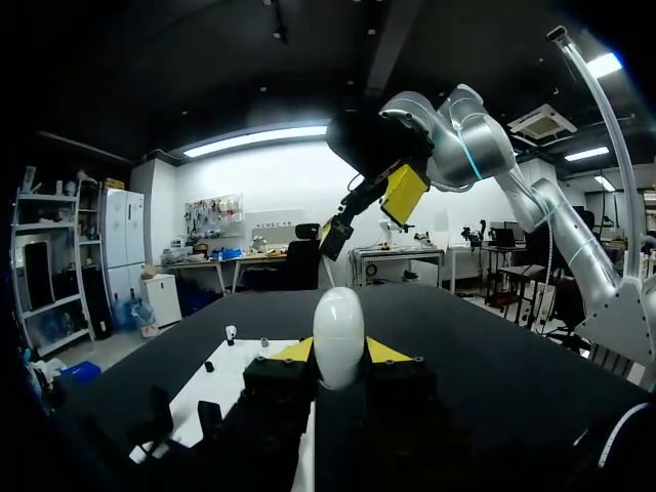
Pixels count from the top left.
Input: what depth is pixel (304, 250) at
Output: ~2.04 metres
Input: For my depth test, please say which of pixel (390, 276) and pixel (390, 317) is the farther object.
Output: pixel (390, 276)
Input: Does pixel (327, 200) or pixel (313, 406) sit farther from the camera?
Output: pixel (327, 200)
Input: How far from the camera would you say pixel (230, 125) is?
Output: ~2.54 metres
